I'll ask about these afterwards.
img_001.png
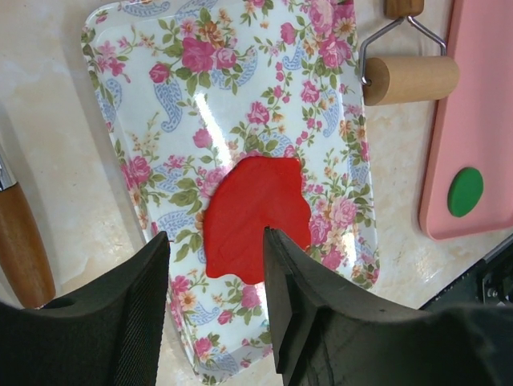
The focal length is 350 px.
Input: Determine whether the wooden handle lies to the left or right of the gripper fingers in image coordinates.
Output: left
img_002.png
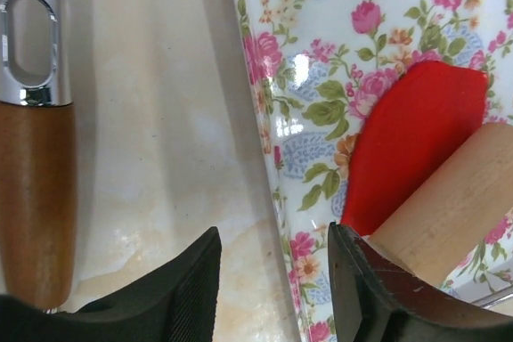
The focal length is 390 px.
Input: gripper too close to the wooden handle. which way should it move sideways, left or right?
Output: right
